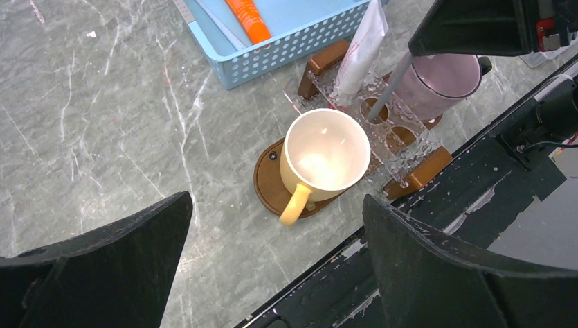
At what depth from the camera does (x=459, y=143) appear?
44.9 centimetres

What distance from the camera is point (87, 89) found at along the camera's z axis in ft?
1.29

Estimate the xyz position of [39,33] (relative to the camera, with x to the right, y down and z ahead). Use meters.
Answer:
(-0.345, -0.180, 0.409)

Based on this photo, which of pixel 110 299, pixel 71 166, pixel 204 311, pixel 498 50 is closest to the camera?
pixel 110 299

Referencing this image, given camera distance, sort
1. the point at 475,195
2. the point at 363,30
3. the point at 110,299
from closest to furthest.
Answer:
the point at 110,299
the point at 363,30
the point at 475,195

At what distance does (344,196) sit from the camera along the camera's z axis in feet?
1.31

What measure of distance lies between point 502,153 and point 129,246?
1.711 ft

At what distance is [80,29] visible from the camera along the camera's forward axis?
419 millimetres

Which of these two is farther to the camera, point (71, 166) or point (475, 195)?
point (475, 195)

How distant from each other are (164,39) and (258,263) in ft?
1.12

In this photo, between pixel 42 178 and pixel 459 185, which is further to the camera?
pixel 459 185

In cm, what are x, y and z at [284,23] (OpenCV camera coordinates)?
(-0.8, -22.0, 46.7)

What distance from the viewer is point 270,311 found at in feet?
1.13

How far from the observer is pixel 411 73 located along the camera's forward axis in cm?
33.9

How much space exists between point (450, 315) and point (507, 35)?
0.18 meters

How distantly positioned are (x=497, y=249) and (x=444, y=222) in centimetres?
8.0

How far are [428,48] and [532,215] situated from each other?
0.36m

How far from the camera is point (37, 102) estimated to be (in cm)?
38.0

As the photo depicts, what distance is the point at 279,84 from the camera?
437 millimetres

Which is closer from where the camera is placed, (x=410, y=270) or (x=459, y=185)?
(x=410, y=270)

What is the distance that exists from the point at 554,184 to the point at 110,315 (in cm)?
58.0

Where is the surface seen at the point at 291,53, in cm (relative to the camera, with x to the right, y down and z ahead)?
(0.3, -15.5, 42.2)

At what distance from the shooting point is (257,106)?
0.42 m
